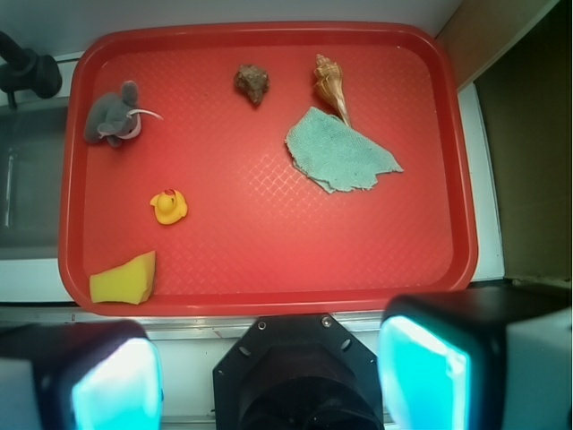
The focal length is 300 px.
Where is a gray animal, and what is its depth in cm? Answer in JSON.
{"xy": [112, 116], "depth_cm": 26.8}
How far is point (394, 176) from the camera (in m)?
0.30
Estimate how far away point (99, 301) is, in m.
0.26
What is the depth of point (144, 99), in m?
0.30
